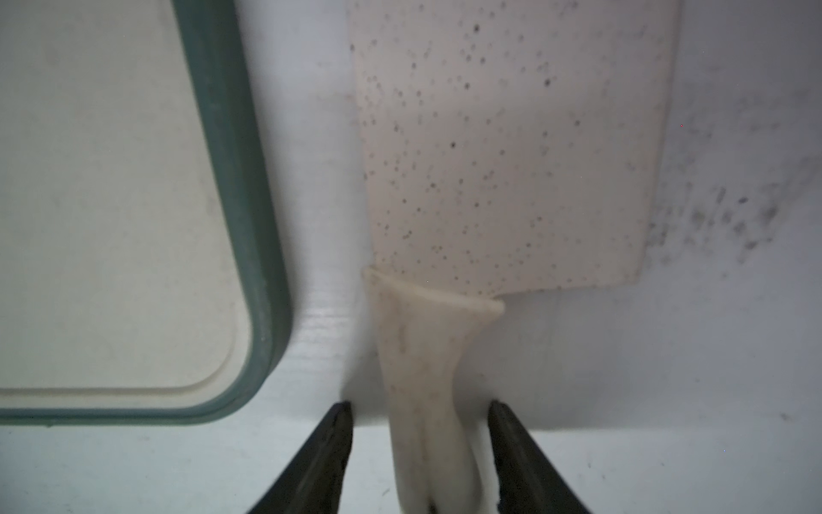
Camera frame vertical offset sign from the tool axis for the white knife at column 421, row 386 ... up
